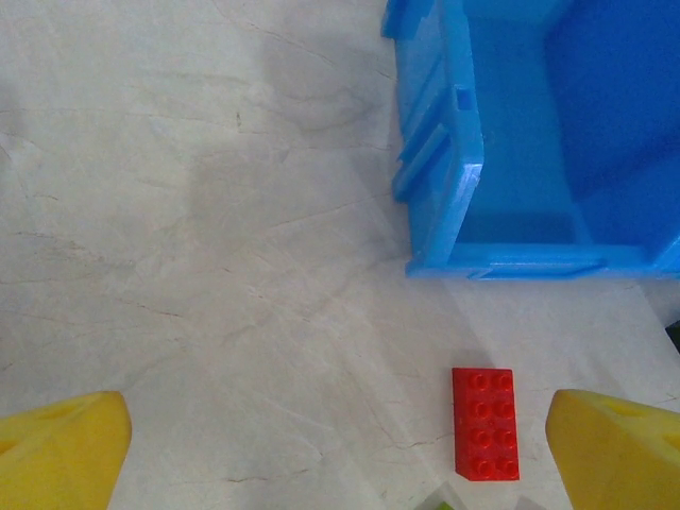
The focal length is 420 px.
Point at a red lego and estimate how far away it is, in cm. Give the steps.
Location: (485, 425)
Opposite edges: (483, 369), (487, 480)
Size in pixels = √((487 - 483)² + (480 - 369)²) = 111 px
True size ≈ 6.2 cm
Distance = focal length × true size / size in pixels = 420 × 6.2 / 111 = 23.5 cm
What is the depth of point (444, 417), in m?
0.263
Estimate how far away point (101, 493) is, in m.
0.084
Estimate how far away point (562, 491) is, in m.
0.262
